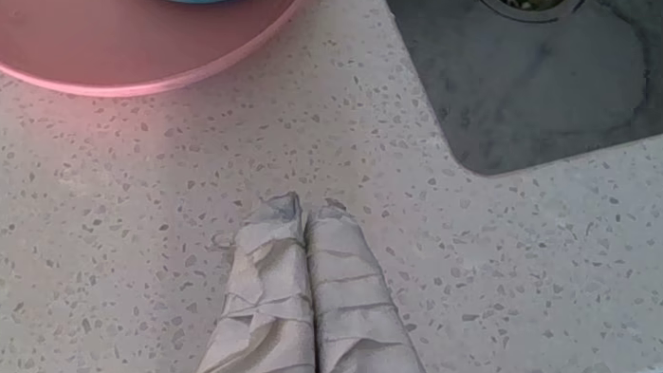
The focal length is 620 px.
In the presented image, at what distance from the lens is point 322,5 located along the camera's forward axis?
333 mm

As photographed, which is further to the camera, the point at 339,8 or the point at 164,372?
the point at 339,8

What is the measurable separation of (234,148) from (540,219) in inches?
5.62

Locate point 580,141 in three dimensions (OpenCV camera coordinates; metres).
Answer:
(0.116, -0.020, 0.312)

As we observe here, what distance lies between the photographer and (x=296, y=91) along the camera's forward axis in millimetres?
309

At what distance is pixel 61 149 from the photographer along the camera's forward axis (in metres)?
0.282

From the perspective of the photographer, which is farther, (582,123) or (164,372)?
(582,123)

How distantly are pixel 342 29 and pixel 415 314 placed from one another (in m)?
0.152

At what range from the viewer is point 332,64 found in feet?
1.042

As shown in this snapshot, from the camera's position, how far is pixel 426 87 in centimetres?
31.6

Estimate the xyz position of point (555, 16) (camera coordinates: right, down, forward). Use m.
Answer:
(0.114, -0.087, 0.345)

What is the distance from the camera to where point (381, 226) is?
11.06 inches

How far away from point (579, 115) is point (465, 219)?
8.3cm

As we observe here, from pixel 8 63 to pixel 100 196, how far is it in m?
0.076

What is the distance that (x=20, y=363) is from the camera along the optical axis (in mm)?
238

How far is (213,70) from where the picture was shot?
0.270 m

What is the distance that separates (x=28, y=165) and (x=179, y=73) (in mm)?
85

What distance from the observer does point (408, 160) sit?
29.8cm

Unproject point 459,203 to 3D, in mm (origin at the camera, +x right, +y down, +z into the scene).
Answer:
(57, 9, 290)

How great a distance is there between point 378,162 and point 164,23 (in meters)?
0.131
